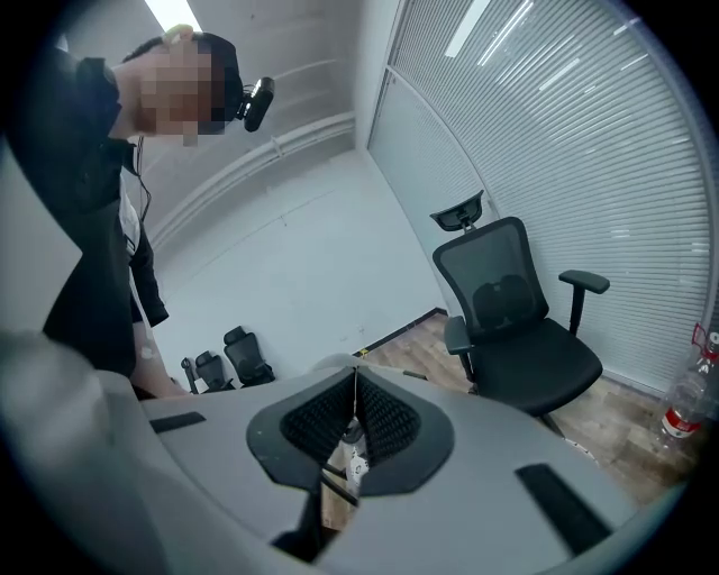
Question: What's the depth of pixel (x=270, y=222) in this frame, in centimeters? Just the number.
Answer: 202.2

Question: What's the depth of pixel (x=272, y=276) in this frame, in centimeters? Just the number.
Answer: 205.1

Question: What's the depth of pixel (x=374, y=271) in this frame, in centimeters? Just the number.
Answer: 214.8

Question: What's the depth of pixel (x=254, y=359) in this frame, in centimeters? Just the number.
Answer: 187.0

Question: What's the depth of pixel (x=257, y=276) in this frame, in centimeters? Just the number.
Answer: 203.2

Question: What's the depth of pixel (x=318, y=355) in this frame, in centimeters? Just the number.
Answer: 214.2

